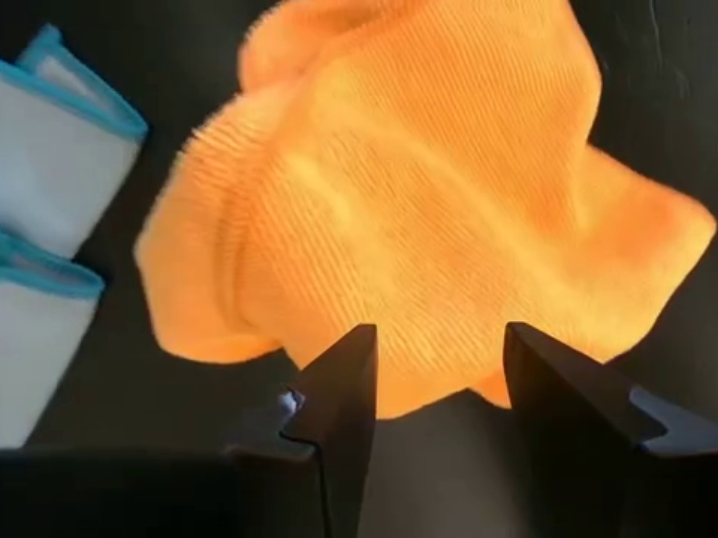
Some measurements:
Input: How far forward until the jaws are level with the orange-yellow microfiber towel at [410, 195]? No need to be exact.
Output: around 0.07 m
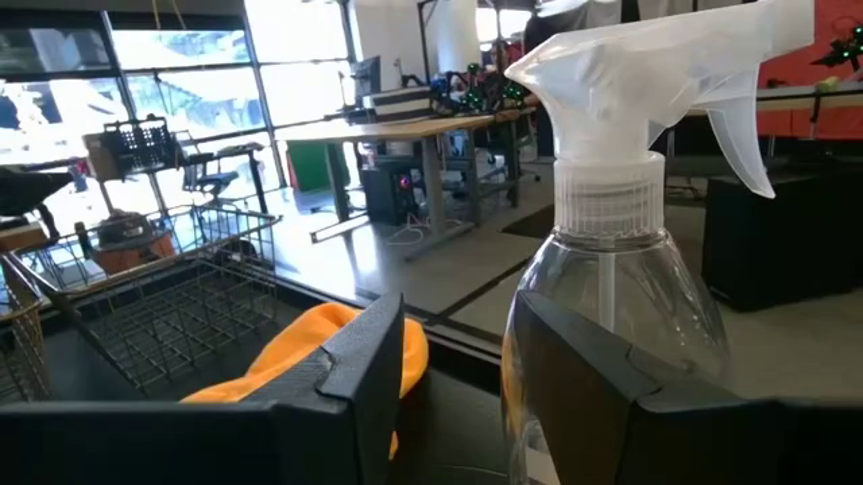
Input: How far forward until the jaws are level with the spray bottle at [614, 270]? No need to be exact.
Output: around 0.03 m
